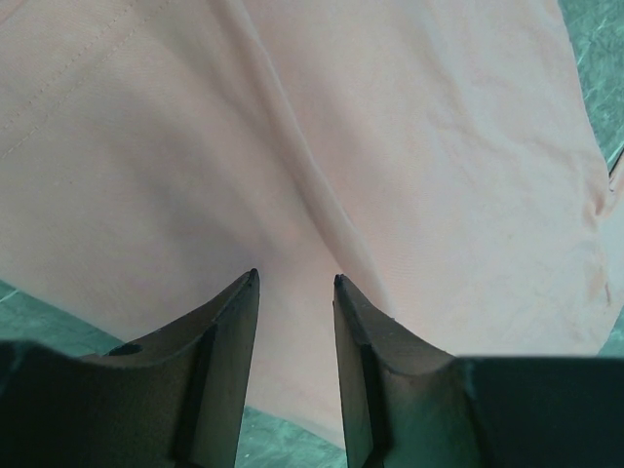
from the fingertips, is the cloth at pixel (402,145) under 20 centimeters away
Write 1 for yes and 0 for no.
1
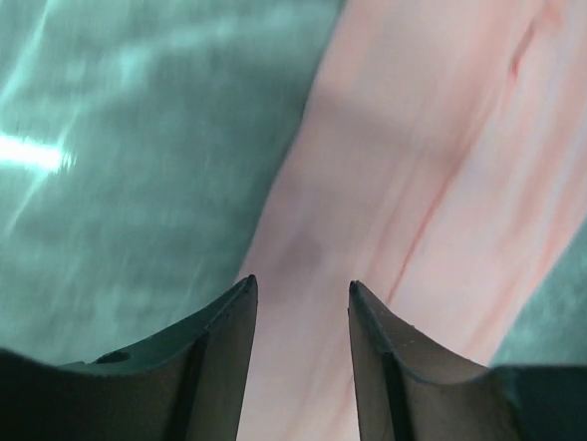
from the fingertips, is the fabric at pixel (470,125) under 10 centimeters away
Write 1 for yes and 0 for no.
0
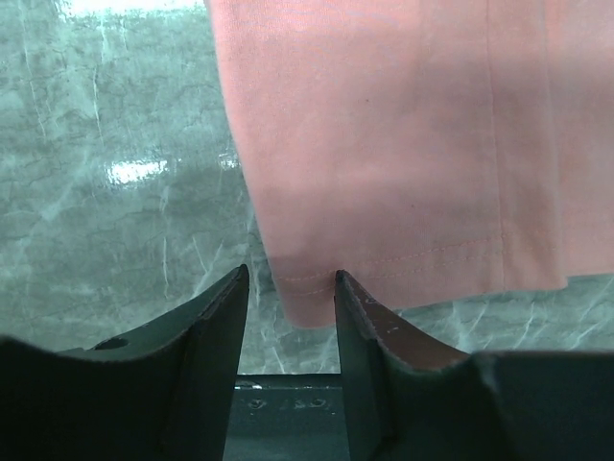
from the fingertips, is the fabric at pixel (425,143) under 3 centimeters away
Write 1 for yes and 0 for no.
0
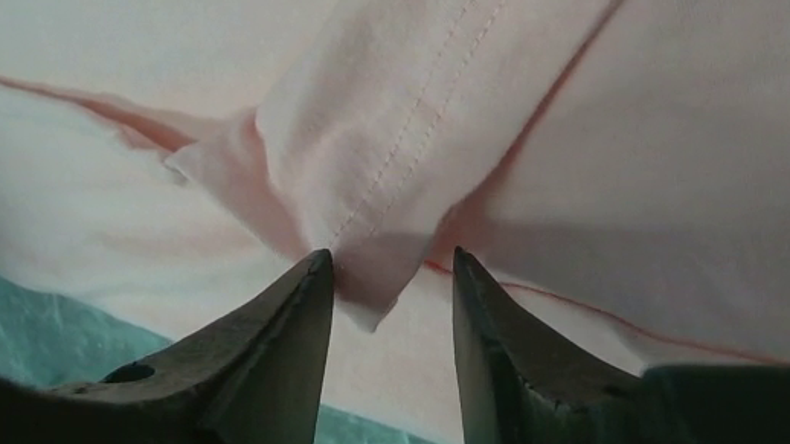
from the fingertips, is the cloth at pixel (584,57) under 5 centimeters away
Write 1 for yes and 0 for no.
0
